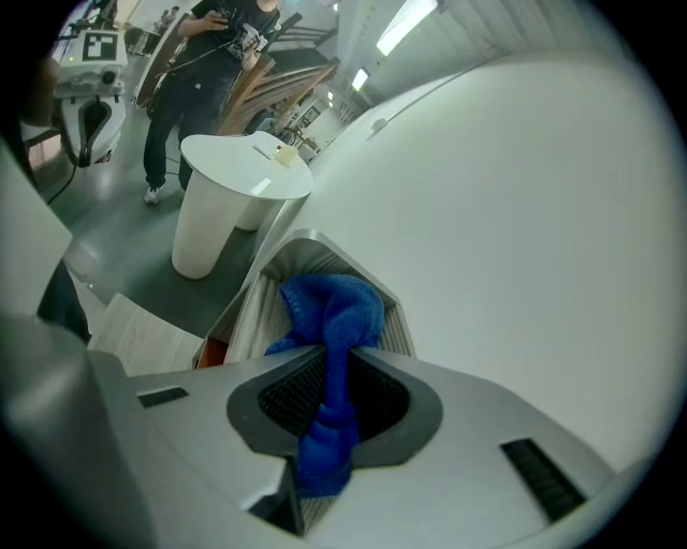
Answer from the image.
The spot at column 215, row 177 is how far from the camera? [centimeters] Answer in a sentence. Seen from the camera, the spot at column 215, row 177 lies at a depth of 42.2 cm.
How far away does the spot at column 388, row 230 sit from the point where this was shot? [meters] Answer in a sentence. The distance between the lens and the spot at column 388, row 230 is 0.273 m.
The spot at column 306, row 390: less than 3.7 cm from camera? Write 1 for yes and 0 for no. 0
